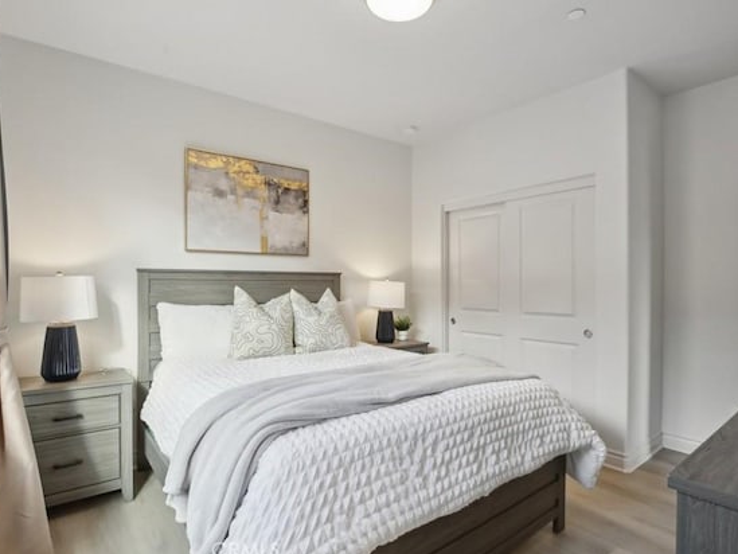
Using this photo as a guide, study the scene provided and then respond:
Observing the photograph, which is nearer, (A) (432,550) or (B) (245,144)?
(A) (432,550)

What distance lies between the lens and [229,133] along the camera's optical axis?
10.8 feet

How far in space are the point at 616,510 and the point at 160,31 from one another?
146 inches

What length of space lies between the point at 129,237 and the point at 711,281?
4086 mm

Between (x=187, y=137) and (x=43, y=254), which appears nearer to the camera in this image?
(x=43, y=254)

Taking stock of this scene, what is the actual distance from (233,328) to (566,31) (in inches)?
106

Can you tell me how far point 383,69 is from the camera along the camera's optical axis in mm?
2834

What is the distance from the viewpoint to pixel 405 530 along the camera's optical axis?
4.62 feet

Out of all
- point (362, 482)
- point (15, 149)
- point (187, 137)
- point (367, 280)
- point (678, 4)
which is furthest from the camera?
point (367, 280)

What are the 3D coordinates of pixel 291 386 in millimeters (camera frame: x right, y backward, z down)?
(-321, -1759, 454)

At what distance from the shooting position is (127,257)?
2.90 meters

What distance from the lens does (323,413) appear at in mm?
1485

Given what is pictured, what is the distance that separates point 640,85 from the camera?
2.88 metres

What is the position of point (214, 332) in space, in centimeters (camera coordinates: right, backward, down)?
(-102, -284, 37)

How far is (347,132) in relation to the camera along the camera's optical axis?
3.96 meters

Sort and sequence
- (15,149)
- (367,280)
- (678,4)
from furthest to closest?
1. (367,280)
2. (15,149)
3. (678,4)

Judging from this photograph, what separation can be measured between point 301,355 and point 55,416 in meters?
1.31

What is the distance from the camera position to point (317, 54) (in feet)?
8.76

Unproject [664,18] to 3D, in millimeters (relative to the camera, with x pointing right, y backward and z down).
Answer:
(1614, -2212, -1412)

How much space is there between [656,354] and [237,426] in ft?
9.96

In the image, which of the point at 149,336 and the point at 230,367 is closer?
the point at 230,367

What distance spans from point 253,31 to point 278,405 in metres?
2.11

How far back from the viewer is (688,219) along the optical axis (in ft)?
9.88
